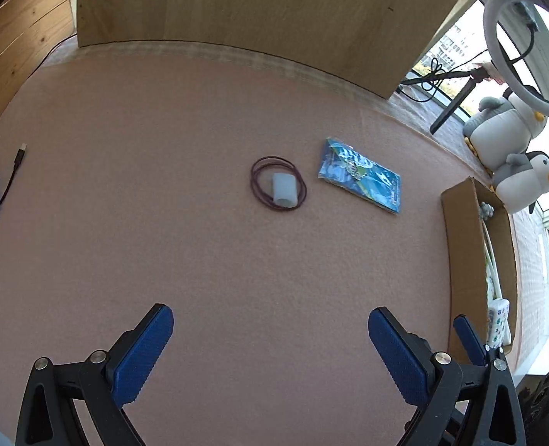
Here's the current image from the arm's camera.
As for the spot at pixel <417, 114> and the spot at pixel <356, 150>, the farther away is the spot at pixel <417, 114>.
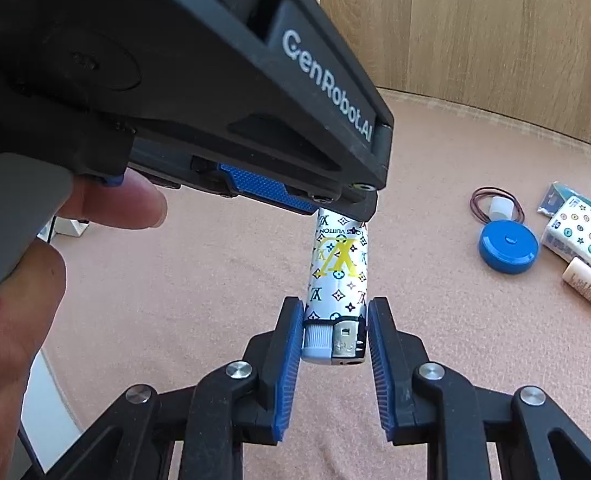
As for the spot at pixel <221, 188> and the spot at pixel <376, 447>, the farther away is the spot at pixel <376, 447>.
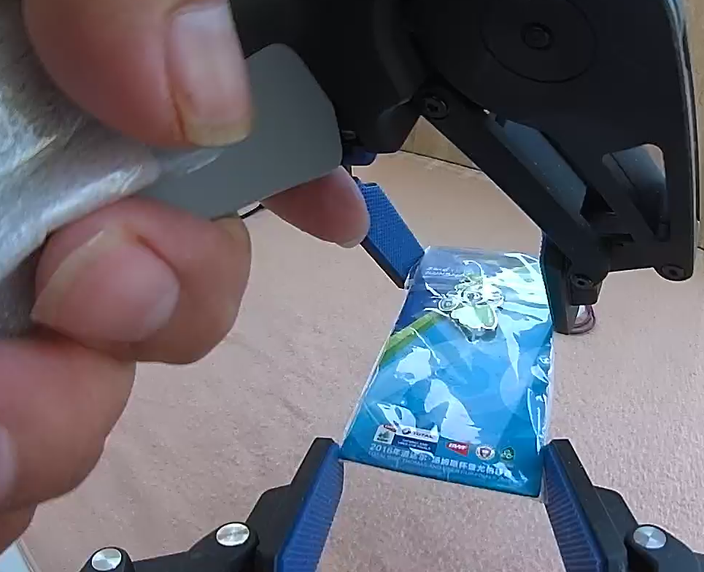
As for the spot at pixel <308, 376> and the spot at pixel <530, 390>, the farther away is the spot at pixel <308, 376>.
